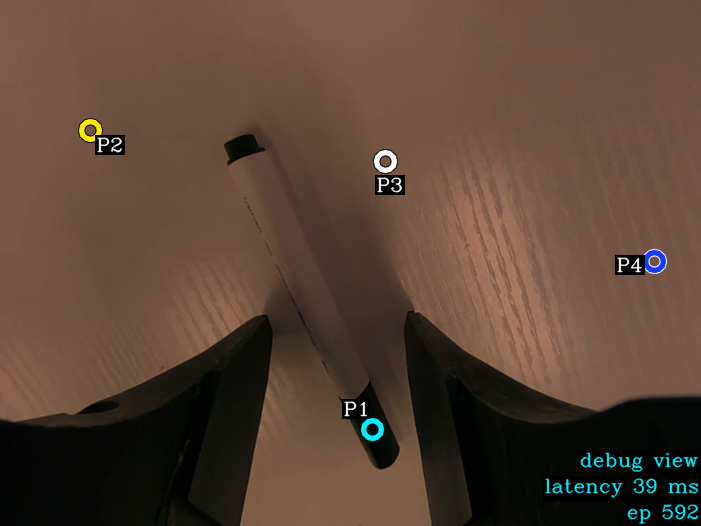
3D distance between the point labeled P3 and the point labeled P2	10 cm
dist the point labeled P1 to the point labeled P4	11 cm
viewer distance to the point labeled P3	14 cm
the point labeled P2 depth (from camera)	14 cm
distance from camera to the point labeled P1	15 cm
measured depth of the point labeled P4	14 cm
